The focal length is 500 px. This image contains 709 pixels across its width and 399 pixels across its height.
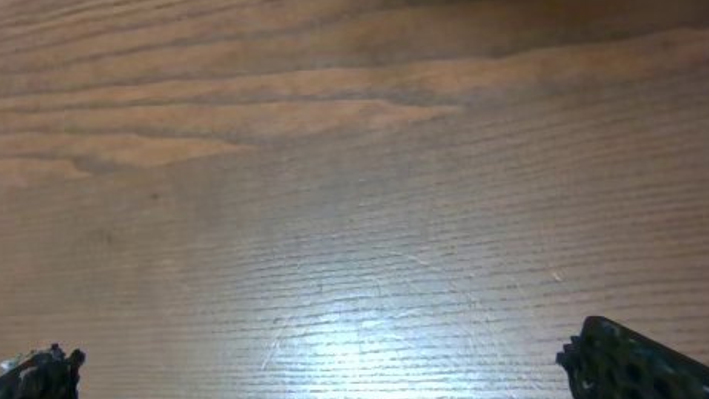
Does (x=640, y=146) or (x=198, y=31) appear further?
(x=198, y=31)

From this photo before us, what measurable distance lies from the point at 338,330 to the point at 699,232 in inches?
6.41

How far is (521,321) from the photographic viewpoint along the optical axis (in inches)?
9.30

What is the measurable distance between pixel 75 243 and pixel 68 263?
0.01m

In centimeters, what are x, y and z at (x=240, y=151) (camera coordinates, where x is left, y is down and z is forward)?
(5.8, -2.5, 24.9)

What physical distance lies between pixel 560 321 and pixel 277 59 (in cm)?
18.0

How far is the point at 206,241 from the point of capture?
256mm

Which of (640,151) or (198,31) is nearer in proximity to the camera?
(640,151)

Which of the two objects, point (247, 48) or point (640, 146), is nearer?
point (640, 146)

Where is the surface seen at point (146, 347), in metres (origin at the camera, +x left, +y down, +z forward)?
(0.116, 0.083, 0.267)

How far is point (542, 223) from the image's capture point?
0.23 m

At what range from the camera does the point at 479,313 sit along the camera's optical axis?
0.24m

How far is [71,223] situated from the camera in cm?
26.7

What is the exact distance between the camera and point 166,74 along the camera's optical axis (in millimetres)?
251

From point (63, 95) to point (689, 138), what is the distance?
11.98 inches

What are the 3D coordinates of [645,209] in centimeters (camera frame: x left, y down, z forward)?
(-12.3, 0.4, 22.4)

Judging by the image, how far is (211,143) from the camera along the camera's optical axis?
250 mm

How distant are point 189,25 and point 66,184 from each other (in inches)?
4.49

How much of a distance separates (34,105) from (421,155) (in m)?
0.22

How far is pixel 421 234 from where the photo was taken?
9.42 inches

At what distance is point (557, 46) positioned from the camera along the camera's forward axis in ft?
0.73
